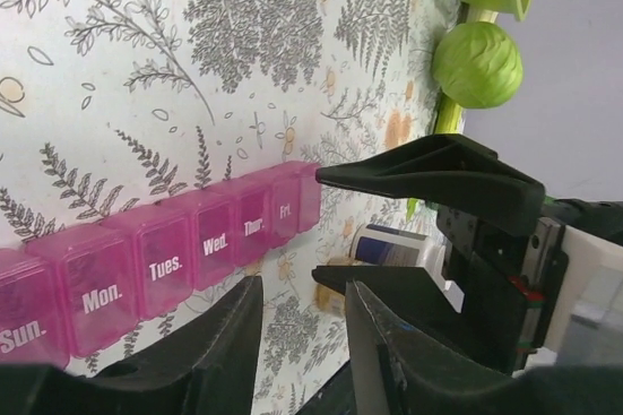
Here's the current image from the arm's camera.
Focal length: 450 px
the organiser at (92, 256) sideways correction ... Left by 6.8 centimetres
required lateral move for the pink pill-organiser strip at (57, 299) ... Left
